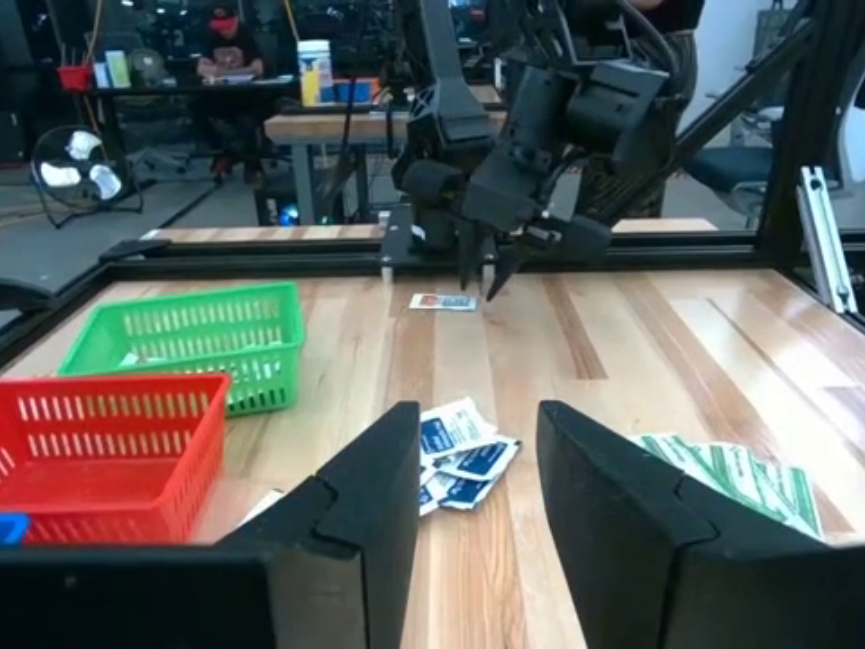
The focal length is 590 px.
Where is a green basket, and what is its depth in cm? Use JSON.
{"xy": [231, 330], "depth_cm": 48.0}
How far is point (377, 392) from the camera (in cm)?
43.6
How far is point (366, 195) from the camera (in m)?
2.89
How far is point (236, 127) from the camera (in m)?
3.68
